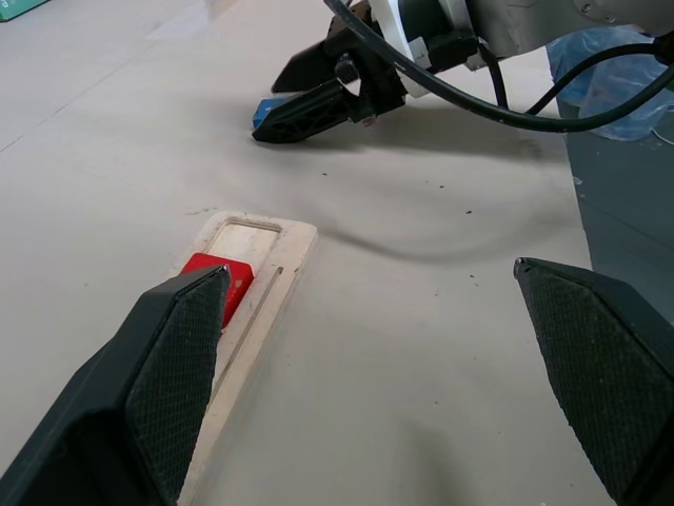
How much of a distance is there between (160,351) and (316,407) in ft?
0.326

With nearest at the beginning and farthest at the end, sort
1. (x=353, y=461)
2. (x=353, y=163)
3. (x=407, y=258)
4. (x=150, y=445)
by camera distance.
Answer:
(x=150, y=445) < (x=353, y=461) < (x=407, y=258) < (x=353, y=163)

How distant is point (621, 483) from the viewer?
0.212 feet

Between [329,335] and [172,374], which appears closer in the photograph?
[172,374]

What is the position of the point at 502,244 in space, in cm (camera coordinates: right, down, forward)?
(8.1, -0.4, 20.6)

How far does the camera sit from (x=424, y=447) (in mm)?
141

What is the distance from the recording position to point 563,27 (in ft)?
0.693

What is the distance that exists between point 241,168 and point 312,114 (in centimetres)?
5.6

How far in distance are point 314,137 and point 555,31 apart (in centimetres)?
15.1

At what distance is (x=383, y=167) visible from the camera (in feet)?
0.833

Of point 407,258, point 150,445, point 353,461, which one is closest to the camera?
point 150,445

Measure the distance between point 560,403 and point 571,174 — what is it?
19.9 cm

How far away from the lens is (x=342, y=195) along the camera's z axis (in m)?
0.238

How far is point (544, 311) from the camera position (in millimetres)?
89

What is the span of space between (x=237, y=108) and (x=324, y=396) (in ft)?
0.797

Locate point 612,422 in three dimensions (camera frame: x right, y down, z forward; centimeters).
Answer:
(4.5, 2.8, 6.7)

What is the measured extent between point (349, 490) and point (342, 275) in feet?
0.306

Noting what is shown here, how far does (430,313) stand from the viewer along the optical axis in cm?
17.9

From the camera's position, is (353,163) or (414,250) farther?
(353,163)

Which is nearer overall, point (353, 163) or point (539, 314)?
point (539, 314)

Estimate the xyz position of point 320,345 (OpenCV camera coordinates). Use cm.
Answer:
(-0.8, 3.9, 17.2)

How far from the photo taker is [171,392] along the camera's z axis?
0.069 meters

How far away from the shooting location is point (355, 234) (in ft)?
0.709
